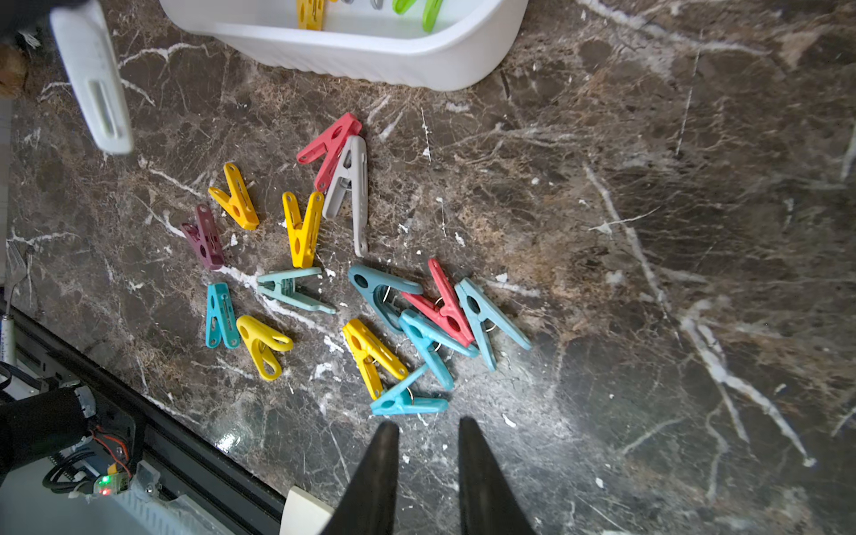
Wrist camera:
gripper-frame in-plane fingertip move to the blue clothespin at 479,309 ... right by 3.3 cm and down by 2.1 cm
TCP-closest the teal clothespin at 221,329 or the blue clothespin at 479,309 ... the blue clothespin
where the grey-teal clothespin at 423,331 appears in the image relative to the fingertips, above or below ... above
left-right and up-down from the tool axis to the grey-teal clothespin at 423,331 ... left by 0.3 cm and down by 3.6 cm
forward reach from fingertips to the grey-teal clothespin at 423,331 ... 9.5 cm
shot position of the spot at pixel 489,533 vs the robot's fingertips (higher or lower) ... lower
